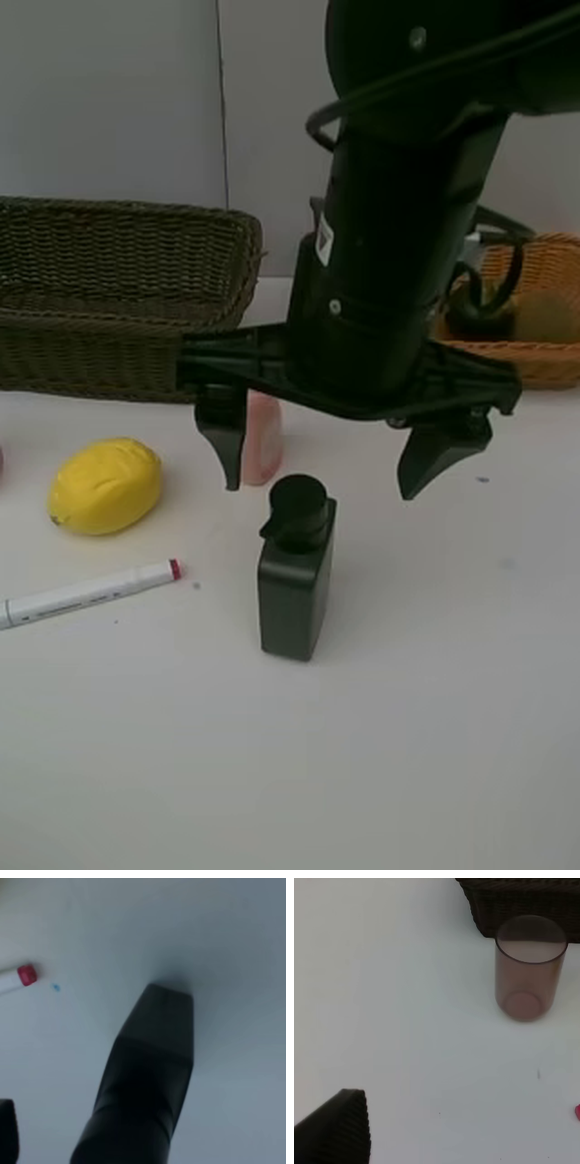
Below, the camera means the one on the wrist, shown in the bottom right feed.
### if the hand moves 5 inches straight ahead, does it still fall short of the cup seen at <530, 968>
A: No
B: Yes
B

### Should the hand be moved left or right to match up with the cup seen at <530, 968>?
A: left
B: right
B

